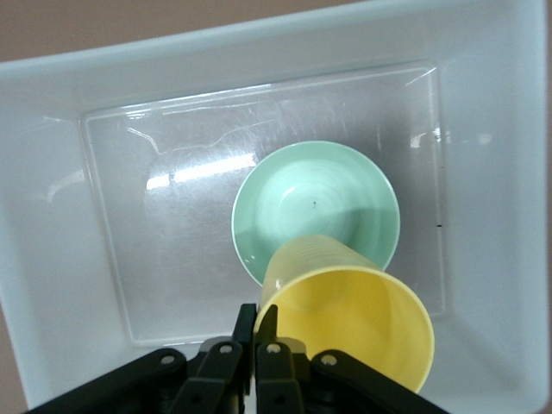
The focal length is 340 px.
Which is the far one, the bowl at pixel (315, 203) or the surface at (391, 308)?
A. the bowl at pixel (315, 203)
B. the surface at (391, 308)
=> A
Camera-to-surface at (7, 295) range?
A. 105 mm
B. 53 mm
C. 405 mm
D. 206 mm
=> D
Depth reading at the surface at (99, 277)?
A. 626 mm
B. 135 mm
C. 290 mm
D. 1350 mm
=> C
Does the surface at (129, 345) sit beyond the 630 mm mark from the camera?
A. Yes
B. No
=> B
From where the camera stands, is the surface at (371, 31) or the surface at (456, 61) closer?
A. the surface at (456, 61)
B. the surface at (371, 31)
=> B
